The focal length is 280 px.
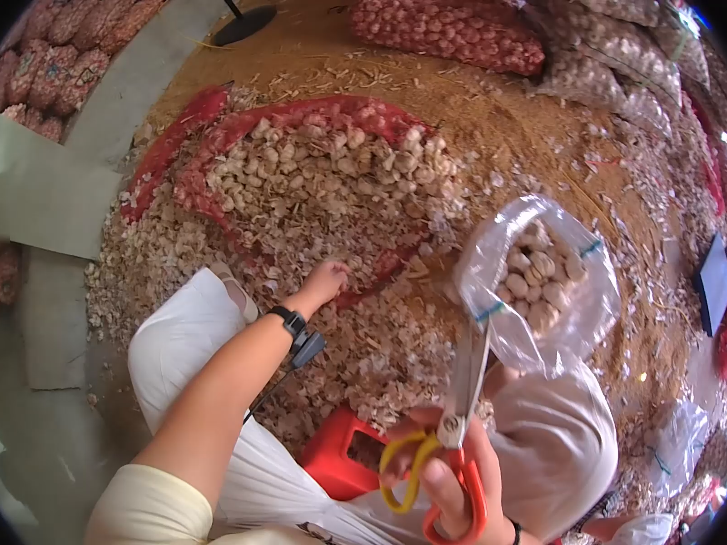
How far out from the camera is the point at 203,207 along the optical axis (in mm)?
745

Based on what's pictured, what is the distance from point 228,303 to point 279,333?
0.894ft

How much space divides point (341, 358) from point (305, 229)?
365 millimetres

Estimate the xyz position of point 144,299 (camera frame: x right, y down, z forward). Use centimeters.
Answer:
(-84.4, 10.1, 83.1)

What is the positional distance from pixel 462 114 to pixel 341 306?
0.708 m

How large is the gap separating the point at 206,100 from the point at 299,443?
130.6 centimetres

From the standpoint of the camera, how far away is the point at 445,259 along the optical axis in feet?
2.259

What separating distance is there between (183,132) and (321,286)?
1.029 m

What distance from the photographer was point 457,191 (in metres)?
0.709

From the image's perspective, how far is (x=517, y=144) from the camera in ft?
2.357

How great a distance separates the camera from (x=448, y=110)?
0.773 meters

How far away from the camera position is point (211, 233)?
85.5cm

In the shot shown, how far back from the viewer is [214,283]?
0.560m

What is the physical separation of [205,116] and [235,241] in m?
0.571

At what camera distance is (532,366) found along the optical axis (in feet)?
1.056

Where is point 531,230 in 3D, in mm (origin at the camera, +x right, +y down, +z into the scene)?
(321, -81, 462)

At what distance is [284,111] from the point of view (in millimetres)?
699

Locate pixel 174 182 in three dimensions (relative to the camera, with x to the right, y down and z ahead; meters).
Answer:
(-0.761, -0.371, 0.900)
